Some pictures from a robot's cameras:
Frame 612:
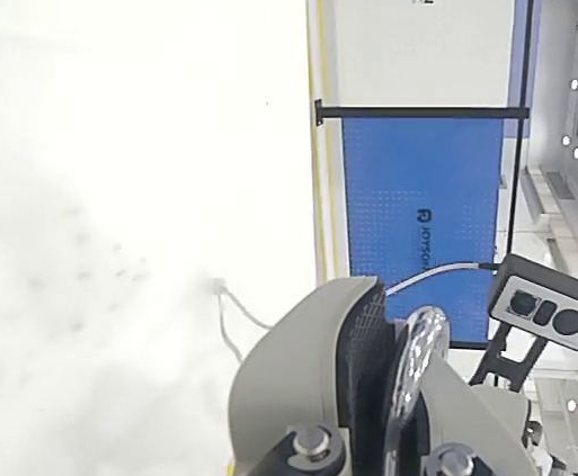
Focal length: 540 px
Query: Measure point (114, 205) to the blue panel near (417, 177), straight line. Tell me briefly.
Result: The distance is about 2.989 metres.
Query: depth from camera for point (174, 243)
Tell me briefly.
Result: Around 0.368 metres.
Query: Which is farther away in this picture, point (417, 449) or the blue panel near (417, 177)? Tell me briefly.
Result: The blue panel near (417, 177) is deeper.
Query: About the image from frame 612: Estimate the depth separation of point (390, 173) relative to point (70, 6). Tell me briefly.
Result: 2.939 metres.
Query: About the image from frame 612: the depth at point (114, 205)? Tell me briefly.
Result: Maybe 0.305 metres.
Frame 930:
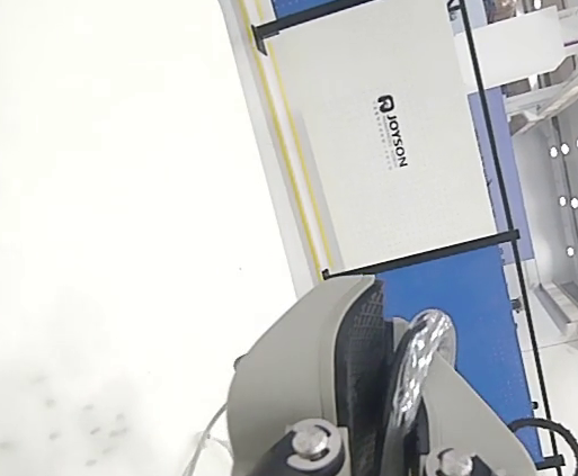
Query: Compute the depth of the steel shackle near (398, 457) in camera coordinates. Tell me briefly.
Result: Roughly 0.108 metres from the viewpoint.
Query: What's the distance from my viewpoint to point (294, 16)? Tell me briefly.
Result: I'd say 3.108 metres.
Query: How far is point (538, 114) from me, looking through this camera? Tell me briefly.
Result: I'd estimate 6.537 metres.
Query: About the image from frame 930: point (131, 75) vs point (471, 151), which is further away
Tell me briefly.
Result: Point (471, 151) is further away.
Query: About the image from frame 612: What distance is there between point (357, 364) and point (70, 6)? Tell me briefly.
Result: It comes to 0.229 metres.
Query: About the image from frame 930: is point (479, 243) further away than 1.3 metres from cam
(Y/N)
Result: Y
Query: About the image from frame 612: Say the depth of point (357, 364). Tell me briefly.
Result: It's about 0.112 metres away.
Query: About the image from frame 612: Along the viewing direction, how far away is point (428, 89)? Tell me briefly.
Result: The depth is 2.942 metres.
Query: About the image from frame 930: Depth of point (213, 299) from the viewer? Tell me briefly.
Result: The depth is 0.501 metres.
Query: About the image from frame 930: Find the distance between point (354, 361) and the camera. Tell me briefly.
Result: Approximately 0.114 metres.
